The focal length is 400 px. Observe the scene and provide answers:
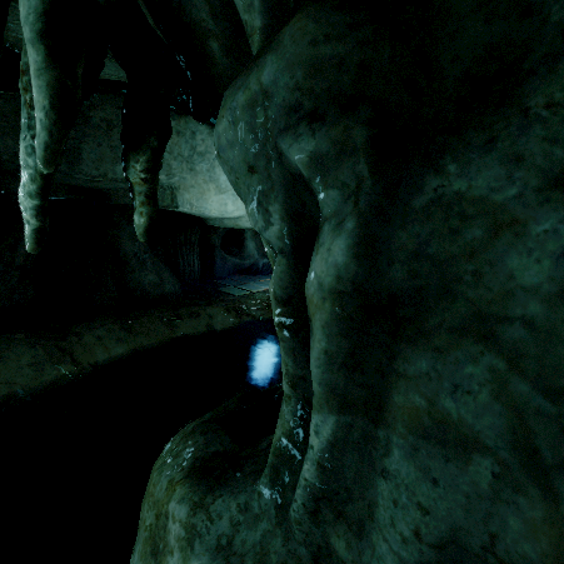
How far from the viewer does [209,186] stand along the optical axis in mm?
7225

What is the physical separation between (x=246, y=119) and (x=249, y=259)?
523 inches

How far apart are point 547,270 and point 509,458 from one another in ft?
1.18

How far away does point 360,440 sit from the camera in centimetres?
110

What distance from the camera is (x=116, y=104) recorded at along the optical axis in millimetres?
5888

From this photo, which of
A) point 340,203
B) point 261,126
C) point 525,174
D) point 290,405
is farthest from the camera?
point 290,405

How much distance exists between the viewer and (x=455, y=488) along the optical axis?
2.75 ft

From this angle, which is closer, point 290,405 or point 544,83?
point 544,83

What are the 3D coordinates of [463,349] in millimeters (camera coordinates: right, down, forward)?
(379, 140, 810)

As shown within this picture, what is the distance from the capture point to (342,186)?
0.99 metres

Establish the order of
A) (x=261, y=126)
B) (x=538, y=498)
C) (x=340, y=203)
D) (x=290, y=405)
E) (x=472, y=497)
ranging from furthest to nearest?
(x=290, y=405) → (x=261, y=126) → (x=340, y=203) → (x=472, y=497) → (x=538, y=498)

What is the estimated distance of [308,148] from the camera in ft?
3.30

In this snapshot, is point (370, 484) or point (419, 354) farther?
point (370, 484)

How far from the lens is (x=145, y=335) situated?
8.46m

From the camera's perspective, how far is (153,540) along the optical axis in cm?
173

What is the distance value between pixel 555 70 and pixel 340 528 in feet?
4.27

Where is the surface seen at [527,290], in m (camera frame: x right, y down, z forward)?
(0.47, 0.02, 0.72)

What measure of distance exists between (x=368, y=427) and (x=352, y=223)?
54 cm

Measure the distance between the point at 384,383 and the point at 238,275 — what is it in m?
14.2

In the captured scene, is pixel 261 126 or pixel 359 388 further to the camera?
pixel 261 126

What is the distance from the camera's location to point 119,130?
6054mm

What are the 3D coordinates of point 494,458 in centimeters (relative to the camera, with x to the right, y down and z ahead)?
(42, 34, 76)

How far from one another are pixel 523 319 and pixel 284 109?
776 millimetres
